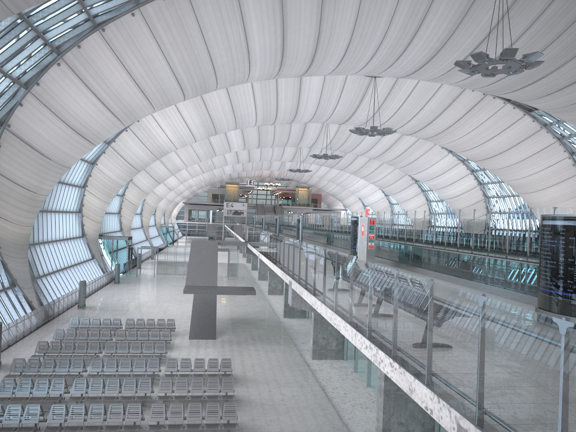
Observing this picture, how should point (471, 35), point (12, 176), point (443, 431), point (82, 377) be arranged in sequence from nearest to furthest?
1. point (443, 431)
2. point (82, 377)
3. point (12, 176)
4. point (471, 35)

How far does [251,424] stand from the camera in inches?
626

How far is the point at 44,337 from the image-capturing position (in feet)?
83.9

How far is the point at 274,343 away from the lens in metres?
26.3

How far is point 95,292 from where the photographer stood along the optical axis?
40.7 meters

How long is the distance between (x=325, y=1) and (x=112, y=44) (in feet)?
35.9

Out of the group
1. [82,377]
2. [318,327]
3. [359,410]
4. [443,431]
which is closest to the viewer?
[443,431]

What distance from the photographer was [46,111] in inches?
1004

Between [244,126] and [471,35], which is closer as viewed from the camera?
[471,35]

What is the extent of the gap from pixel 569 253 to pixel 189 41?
73.8ft

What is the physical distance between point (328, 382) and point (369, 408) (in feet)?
9.93

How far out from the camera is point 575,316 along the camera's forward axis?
310 inches

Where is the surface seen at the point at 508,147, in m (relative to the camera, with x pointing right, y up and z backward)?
(21.91, 6.86, -49.63)

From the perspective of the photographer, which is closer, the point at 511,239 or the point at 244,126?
the point at 511,239

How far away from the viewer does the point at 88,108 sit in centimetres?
2676

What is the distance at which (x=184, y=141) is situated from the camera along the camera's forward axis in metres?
47.7

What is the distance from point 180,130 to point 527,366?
145 ft

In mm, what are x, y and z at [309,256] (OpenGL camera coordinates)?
(489, -909, -11273)

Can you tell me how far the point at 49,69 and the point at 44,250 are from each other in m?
15.5

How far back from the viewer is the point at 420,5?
87.2 feet

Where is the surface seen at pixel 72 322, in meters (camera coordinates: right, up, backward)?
(-11.41, -5.64, -26.39)

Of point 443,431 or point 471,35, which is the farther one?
point 471,35

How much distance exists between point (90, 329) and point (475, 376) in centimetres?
2534
